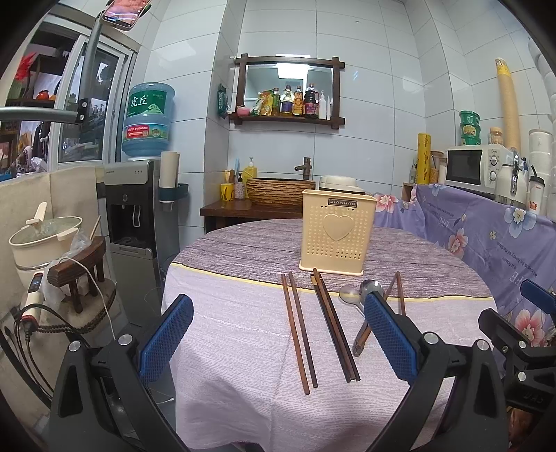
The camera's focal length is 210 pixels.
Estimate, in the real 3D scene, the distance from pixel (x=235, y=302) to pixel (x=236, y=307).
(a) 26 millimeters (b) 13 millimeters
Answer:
b
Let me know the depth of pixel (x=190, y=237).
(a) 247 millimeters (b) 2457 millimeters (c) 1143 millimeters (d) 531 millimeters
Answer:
c
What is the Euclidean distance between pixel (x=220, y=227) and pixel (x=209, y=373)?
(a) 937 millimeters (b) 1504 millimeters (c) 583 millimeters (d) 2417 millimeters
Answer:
a
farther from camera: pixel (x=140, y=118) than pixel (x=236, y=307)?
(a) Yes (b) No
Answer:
a
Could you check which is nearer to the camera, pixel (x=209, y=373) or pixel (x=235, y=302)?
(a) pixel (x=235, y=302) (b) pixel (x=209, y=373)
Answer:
b
